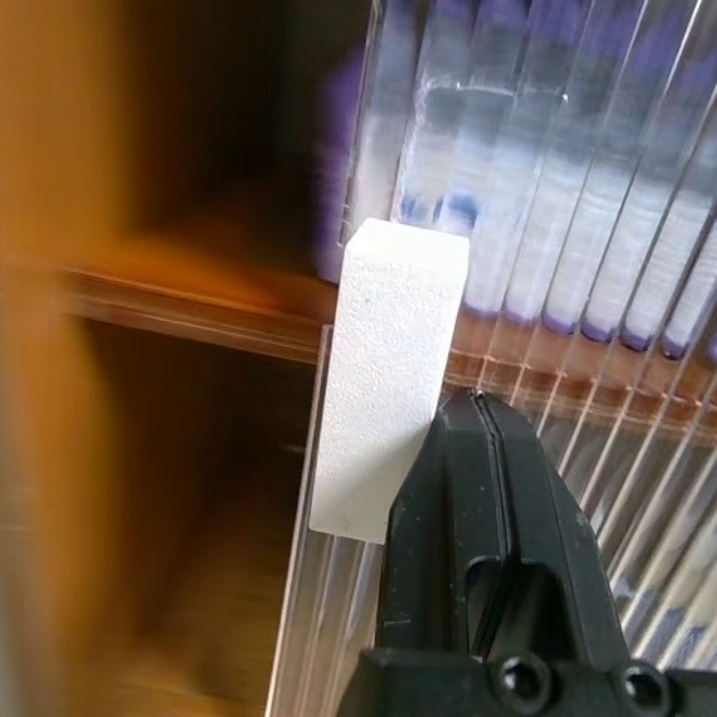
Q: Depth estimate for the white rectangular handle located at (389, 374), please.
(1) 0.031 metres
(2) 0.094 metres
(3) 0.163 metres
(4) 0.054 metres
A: (2)
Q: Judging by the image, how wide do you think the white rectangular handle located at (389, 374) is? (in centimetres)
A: 1.9 centimetres
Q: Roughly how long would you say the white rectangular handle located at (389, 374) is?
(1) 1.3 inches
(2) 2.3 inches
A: (2)
